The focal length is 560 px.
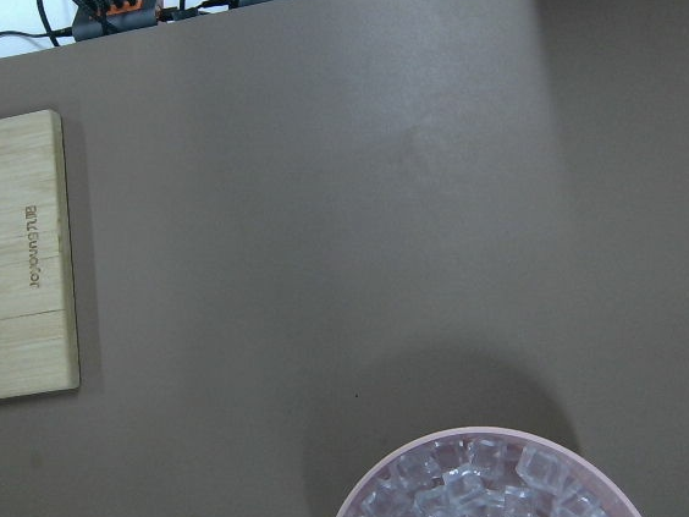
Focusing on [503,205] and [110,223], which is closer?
[503,205]

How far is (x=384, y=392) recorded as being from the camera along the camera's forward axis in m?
0.438

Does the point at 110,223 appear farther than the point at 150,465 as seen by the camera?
Yes

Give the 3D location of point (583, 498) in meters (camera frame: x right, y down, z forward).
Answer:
(0.148, 0.148, 0.352)

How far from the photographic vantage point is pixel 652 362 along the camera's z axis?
1.364ft

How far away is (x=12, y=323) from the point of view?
0.467m

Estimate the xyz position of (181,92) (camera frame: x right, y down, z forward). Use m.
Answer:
(-0.143, -0.145, 0.491)

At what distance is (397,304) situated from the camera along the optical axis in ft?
1.460

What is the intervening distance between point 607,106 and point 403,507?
13.23 inches

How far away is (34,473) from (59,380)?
8.2 centimetres

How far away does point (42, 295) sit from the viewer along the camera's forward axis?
46.7cm

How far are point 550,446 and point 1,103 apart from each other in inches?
20.97

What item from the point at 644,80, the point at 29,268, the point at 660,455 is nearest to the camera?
the point at 660,455

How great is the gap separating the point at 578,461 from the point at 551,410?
9.8cm

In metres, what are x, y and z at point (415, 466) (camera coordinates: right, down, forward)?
(0.045, 0.132, 0.361)

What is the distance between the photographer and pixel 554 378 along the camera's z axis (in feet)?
1.389

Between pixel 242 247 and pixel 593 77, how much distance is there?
313 mm

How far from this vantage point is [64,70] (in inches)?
20.04

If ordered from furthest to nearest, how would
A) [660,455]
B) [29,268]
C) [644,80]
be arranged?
[29,268], [644,80], [660,455]

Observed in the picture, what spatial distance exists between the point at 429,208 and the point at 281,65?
17.8cm

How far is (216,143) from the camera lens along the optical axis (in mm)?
481

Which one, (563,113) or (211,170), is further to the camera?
(211,170)

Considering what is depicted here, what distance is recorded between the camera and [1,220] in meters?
0.480
